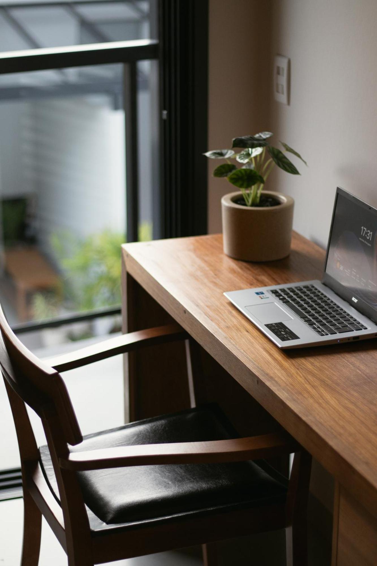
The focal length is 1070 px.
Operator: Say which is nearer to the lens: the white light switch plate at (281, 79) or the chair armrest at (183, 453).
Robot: That would be the chair armrest.
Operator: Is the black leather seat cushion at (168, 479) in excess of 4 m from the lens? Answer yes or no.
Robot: no
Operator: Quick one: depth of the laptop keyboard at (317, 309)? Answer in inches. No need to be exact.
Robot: It's about 80 in away.
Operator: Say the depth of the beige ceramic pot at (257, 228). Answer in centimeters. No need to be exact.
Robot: 226 cm from the camera.
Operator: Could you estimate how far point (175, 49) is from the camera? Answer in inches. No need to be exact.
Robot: Close to 105 in.
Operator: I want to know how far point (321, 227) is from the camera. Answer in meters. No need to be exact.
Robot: Somewhere near 2.41 m.
